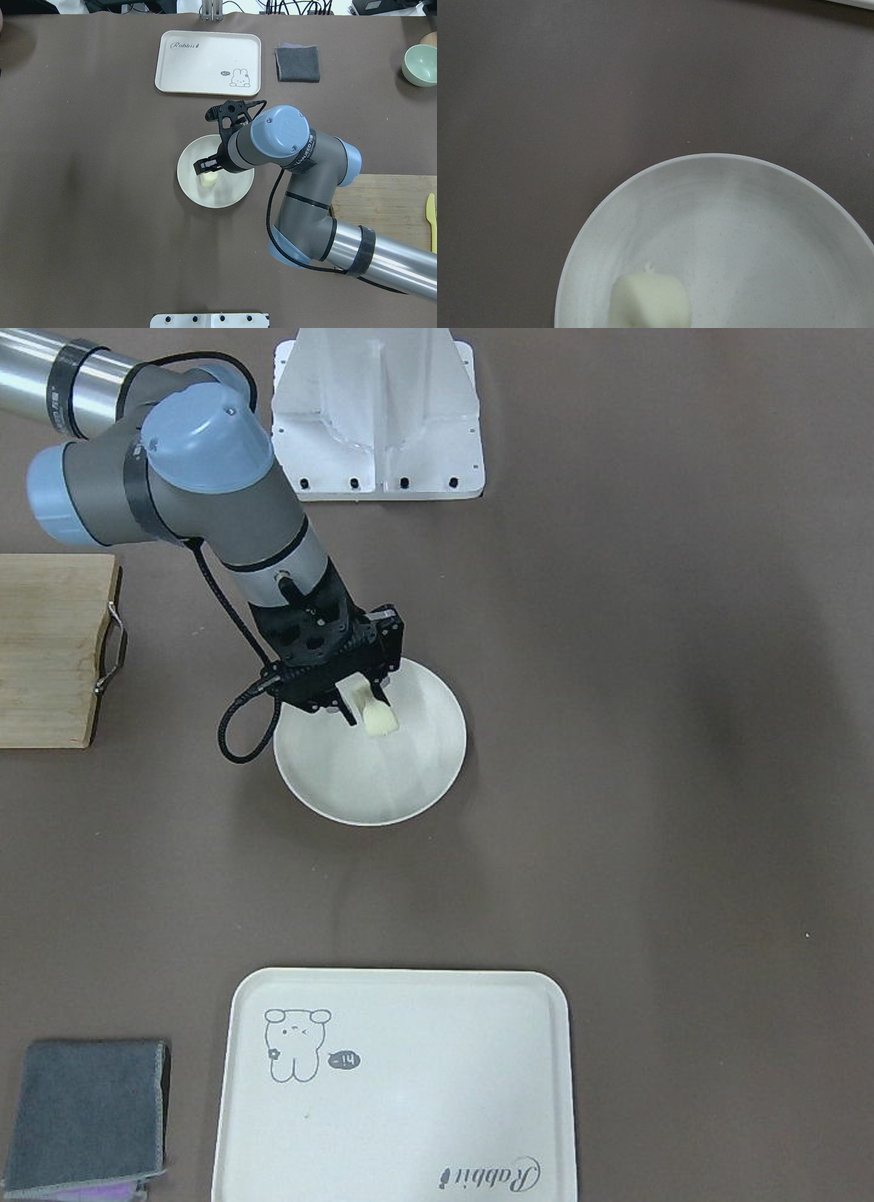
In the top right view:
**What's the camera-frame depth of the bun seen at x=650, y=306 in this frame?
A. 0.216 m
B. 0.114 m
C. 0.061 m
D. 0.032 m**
A. 0.216 m

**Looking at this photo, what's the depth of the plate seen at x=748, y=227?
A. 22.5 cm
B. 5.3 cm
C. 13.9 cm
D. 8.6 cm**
A. 22.5 cm

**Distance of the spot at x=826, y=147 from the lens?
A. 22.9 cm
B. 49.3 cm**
A. 22.9 cm

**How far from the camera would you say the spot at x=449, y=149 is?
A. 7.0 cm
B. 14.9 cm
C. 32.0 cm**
C. 32.0 cm

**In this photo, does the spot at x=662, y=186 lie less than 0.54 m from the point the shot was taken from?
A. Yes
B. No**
A. Yes

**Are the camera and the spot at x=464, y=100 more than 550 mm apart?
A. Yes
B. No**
B. No

